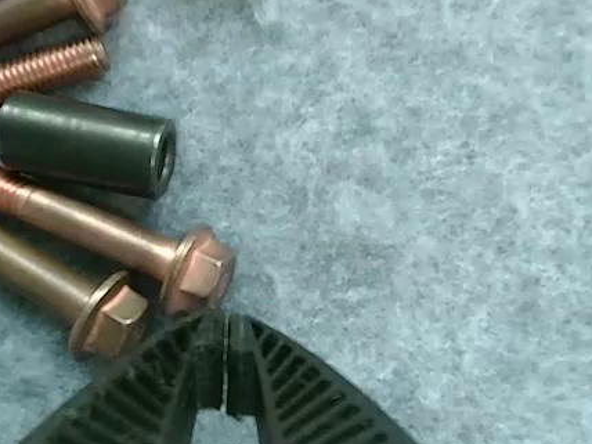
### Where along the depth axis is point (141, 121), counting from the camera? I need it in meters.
0.13 m from the camera.

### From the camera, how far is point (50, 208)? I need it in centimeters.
Close to 13 cm.

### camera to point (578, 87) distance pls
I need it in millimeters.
Roughly 143 mm.

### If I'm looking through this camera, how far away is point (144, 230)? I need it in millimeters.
130 mm or so.

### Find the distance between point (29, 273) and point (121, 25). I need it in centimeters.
About 6 cm apart.

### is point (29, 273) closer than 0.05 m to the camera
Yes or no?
No

